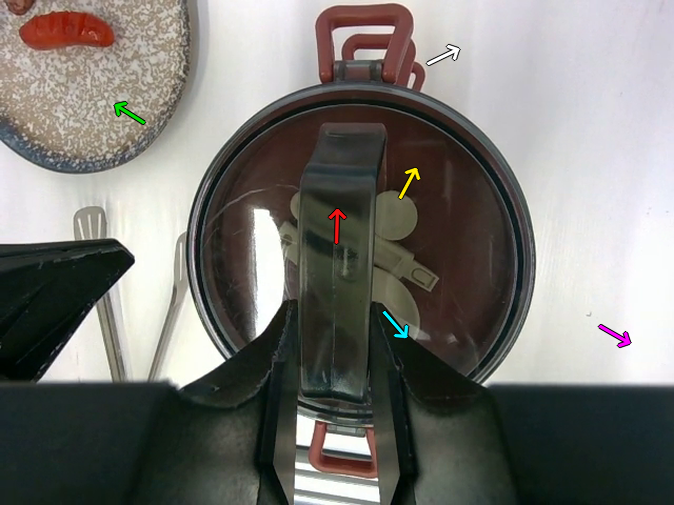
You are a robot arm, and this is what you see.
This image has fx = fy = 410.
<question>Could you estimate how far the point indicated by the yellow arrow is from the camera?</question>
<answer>0.161 m</answer>
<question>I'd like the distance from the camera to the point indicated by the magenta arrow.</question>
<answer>0.393 m</answer>
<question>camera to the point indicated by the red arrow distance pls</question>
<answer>0.125 m</answer>
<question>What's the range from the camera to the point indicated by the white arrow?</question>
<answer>0.359 m</answer>
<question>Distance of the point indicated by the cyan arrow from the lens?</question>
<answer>0.107 m</answer>
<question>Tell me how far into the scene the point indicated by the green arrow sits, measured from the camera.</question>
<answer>0.416 m</answer>
